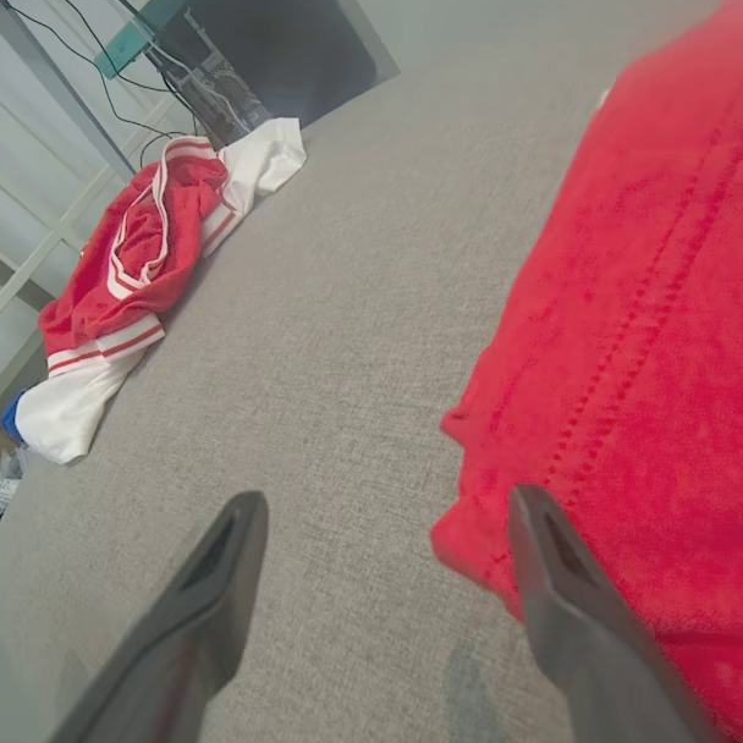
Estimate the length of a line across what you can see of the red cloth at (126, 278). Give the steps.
Actual size ~ 17.4 cm
Edge pixels: (76, 357), (210, 147)
Apparent size = sqrt((210 - 76)**2 + (357 - 147)**2) = 249 px
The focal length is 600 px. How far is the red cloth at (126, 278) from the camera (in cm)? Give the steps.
Distance = focal length * actual size / apparent size = 600 * 17.4 / 249 = 41.9 cm
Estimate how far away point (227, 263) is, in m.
0.379
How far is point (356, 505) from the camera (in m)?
0.181
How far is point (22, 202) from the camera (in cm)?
209.9
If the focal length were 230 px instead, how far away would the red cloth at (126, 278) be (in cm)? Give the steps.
Distance = focal length * actual size / apparent size = 230 * 17.4 / 249 = 16.1 cm
